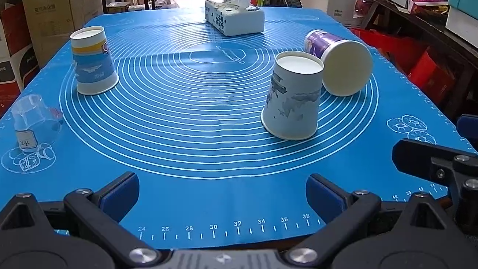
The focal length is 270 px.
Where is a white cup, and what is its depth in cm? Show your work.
Location: (292, 108)
Endpoints: (286, 139), (297, 51)
Size in pixels = sqrt((297 - 286)^2 + (139 - 51)^2) = 89 px
Actual size ≈ 9.5 cm
Depth = focal length * actual size / size in pixels = 270 * 9.5 / 89 = 28.8 cm
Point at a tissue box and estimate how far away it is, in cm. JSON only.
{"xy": [233, 20], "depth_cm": 51.7}
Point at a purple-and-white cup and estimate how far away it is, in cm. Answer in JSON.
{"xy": [347, 60], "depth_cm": 33.2}
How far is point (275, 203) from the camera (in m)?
0.22
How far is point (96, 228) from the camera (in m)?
0.07
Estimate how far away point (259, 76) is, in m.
0.40
